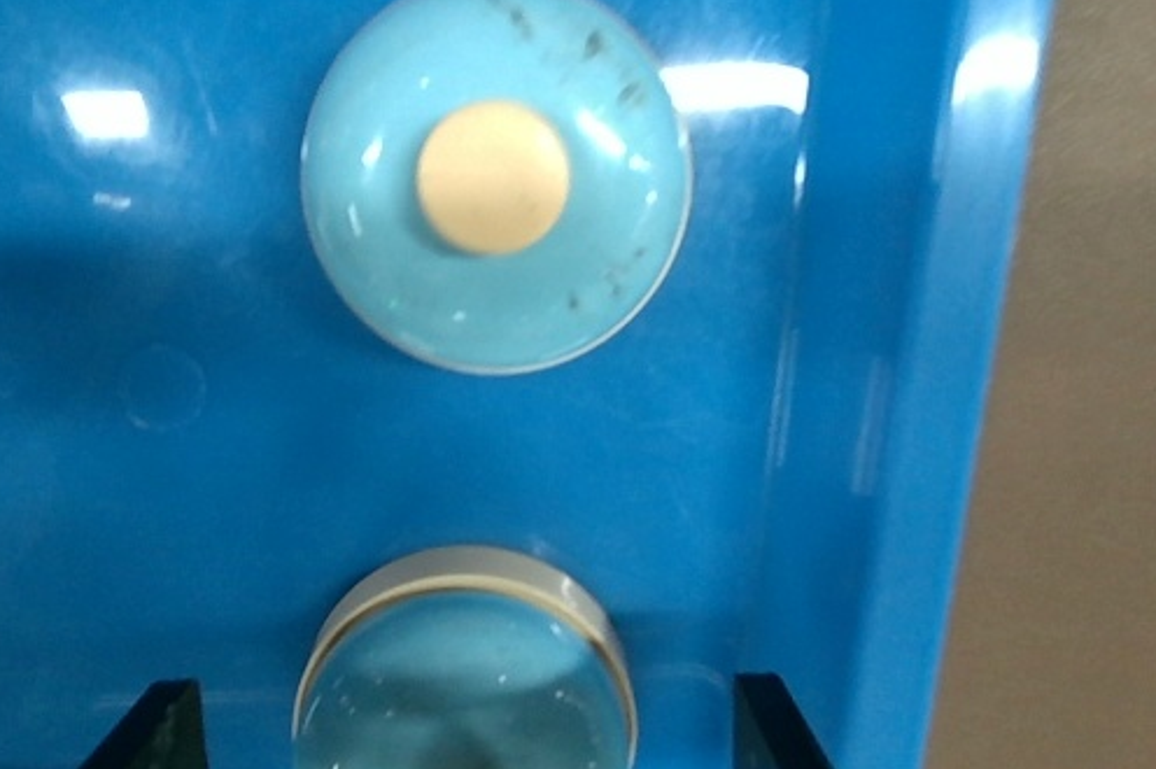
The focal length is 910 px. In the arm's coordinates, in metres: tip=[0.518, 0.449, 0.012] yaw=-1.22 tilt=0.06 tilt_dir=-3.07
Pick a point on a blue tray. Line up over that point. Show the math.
Blue tray: pixel (99, 443)
Going straight down, the gripper lands at: (468, 693)
Offset right in the image ≈ -0.069 m
Offset up in the image ≈ 0.044 m
Image right, in the arm's axes = (cos(yaw), sin(yaw)) = (cos(-1.22), sin(-1.22)) = (0.344, -0.939)
Image up, in the arm's axes = (-sin(yaw), cos(yaw)) = (0.939, 0.344)
Move = offset right · image right + offset up · image up = -0.069 · (0.344, -0.939) + 0.044 · (0.939, 0.344) = (0.018, 0.080) m
Target = tip + move = (0.518, 0.449) + (0.018, 0.080) = (0.536, 0.529) m
Length of the move = √(0.018² + 0.080²) = 0.082 m
Lined up before the move (within 0.02 m)? 0.082 ≥ 0.02, so no
